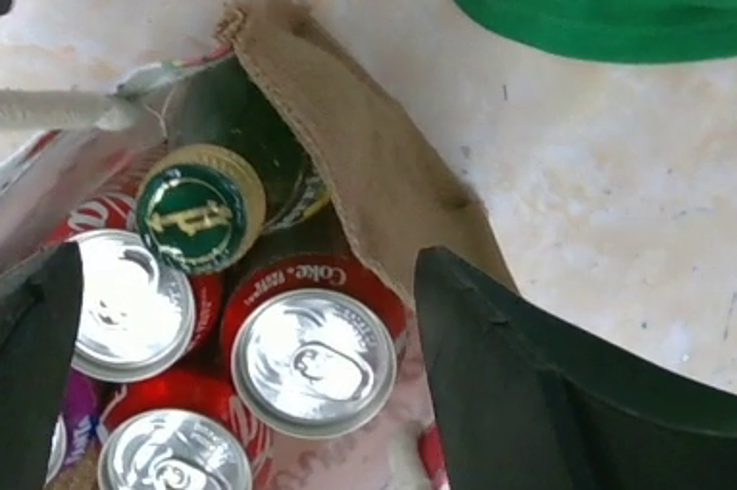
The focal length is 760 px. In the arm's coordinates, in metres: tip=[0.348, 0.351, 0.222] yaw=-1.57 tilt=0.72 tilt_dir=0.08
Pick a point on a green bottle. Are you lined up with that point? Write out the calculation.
Green bottle: pixel (203, 210)
Where the gripper would land if it went straight down: (255, 235)
Error right in the picture: about -0.012 m
Error up in the picture: about 0.006 m
Picture right, in the arm's axes = (cos(yaw), sin(yaw)) = (cos(-1.57), sin(-1.57)) = (0.001, -1.000)
Picture up, in the arm's axes = (-sin(yaw), cos(yaw)) = (1.000, 0.001)
Move = error right * picture right + error up * picture up = -0.012 * (0.001, -1.000) + 0.006 * (1.000, 0.001) = (0.006, 0.012) m
New position = tip + move = (0.348, 0.351) + (0.006, 0.012) = (0.354, 0.363) m
Distance to move = sqrt(0.006^2 + 0.012^2) = 0.013 m
Lined up (within 0.02 m)? 0.013 < 0.02, so yes
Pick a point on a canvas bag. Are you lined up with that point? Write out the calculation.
Canvas bag: pixel (366, 168)
Where the gripper would land if it went straight down: (255, 235)
Error right in the picture: about 0.028 m
Error up in the picture: about 0.002 m
Picture right, in the arm's axes = (cos(yaw), sin(yaw)) = (cos(-1.57), sin(-1.57)) = (0.001, -1.000)
Picture up, in the arm's axes = (-sin(yaw), cos(yaw)) = (1.000, 0.001)
Move = error right * picture right + error up * picture up = 0.028 * (0.001, -1.000) + 0.002 * (1.000, 0.001) = (0.002, -0.028) m
New position = tip + move = (0.348, 0.351) + (0.002, -0.028) = (0.350, 0.323) m
Distance to move = sqrt(0.002^2 + (-0.028)^2) = 0.028 m
Lined up (within 0.02 m)? 0.028 >= 0.02, so no
